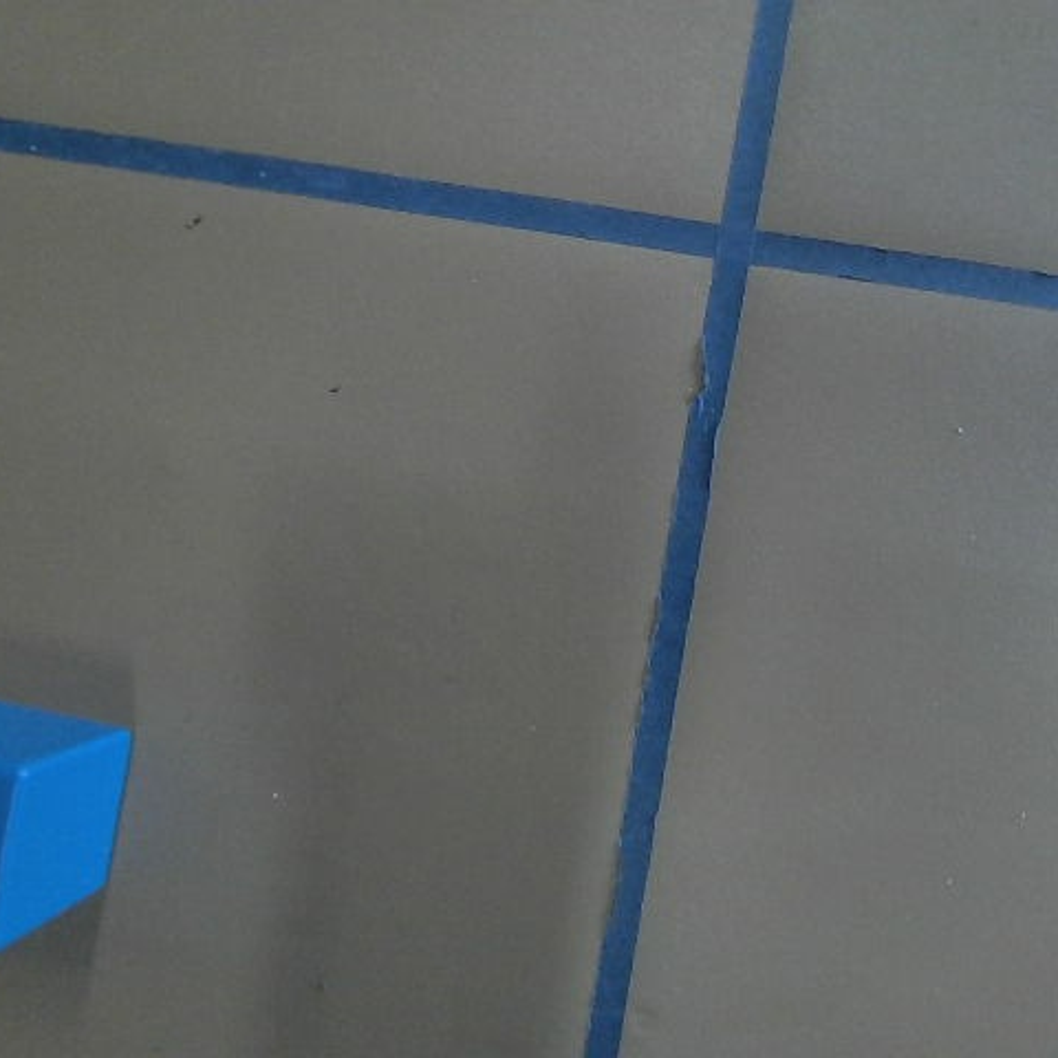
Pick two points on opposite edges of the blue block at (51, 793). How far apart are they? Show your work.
Real size ≈ 5.7 cm
Edges: (51, 713), (51, 918)
Size in pixels = 918 - 713 = 205 px
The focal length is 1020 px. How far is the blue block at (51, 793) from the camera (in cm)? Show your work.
Depth = focal length * real size / size in pixels = 1020 * 5.7 / 205 = 28.4 cm
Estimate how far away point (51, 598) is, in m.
0.306
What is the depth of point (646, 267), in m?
0.299
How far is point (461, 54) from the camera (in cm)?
30.0
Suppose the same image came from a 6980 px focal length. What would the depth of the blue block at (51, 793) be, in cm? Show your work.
Depth = focal length * real size / size in pixels = 6980 * 5.7 / 205 = 194.1 cm
